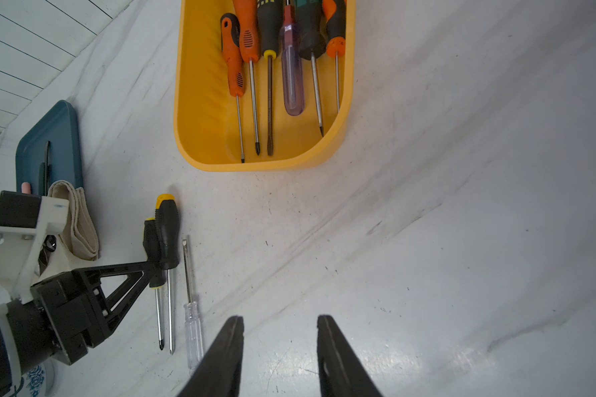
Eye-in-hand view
The orange screwdriver at x=334, y=24 right of the gripper? -> Yes
Please report the up or down distance, in the wrist camera image, between the gripper's pointing line and the orange screwdriver at x=334, y=24. Measure in cm. -> 13.1 cm up in the tool frame.
